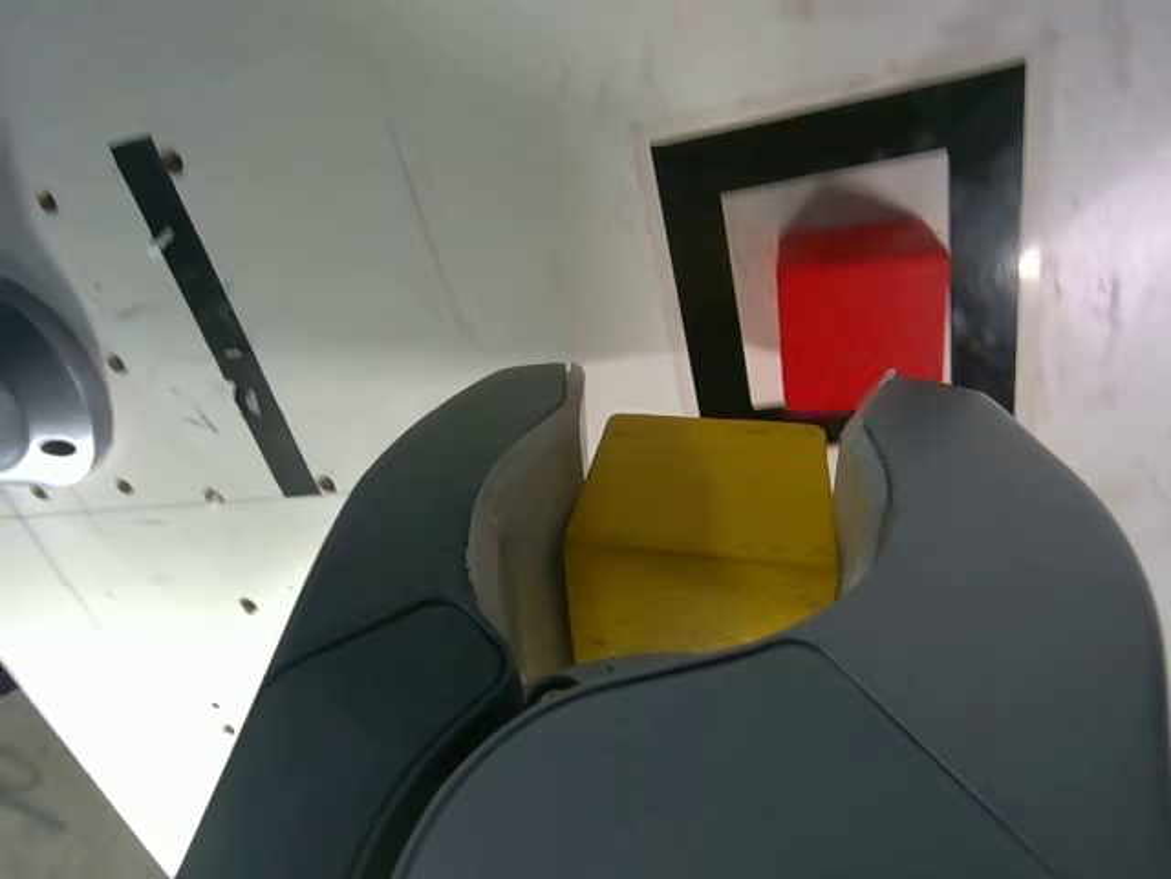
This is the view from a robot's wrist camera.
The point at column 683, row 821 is 7.6 inches above the table.
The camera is 8.8 inches above the table.
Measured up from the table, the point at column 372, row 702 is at 7.3 inches.
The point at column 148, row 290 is 0.0 inches above the table.
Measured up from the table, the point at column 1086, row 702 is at 7.0 inches.
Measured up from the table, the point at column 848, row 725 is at 7.2 inches.
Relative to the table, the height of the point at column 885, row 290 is 1.6 inches.
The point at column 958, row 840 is 7.5 inches above the table.
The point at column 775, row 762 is 7.4 inches above the table.
